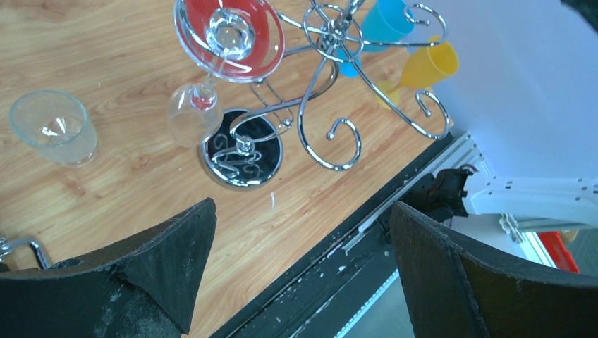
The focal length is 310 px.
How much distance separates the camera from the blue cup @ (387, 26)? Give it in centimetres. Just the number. 54.2
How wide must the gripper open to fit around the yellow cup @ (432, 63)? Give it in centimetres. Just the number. 7.6
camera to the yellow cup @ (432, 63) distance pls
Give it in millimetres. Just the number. 564
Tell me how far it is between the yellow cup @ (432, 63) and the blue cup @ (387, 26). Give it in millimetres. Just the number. 110
